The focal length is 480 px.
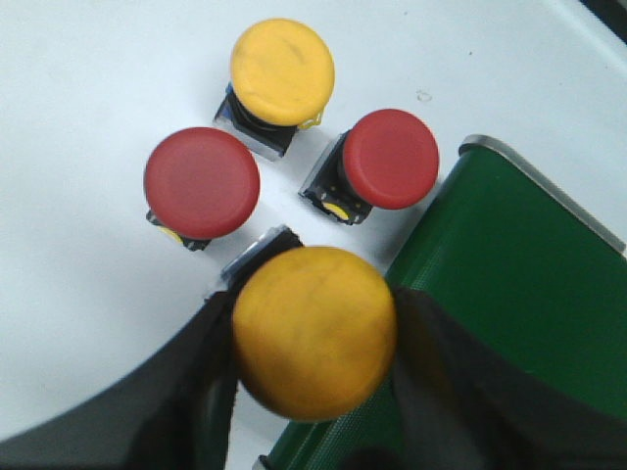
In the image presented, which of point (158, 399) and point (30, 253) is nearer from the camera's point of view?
point (158, 399)

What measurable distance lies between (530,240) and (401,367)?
0.367 feet

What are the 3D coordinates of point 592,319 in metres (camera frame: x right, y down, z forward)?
(0.117, 0.045, 0.203)

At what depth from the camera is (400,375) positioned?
11.5cm

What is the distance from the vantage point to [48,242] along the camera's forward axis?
217 millimetres

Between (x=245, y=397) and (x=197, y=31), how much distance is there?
18.1 cm

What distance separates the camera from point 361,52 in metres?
0.26

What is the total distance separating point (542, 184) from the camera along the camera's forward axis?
20.0 centimetres

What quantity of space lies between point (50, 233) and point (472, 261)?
18.4 cm

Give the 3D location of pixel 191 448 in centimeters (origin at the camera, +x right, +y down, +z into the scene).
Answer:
(-2.0, 3.9, 8.0)

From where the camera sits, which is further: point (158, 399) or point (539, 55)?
point (539, 55)

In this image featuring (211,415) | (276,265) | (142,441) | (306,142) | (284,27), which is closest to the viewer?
(142,441)

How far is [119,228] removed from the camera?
0.737ft

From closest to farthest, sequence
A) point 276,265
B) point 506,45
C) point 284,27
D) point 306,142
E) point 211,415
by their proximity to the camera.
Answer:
point 211,415
point 276,265
point 284,27
point 306,142
point 506,45

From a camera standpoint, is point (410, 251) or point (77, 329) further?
point (77, 329)

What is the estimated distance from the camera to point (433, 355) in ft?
0.31

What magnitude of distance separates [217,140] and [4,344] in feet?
0.45

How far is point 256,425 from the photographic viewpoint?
0.764 feet

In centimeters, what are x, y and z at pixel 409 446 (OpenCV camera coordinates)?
(2.1, 5.2, 10.7)

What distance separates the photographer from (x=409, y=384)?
0.11 m

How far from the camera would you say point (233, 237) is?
23.8cm

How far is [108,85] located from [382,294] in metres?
0.18

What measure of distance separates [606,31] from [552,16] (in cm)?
4.2
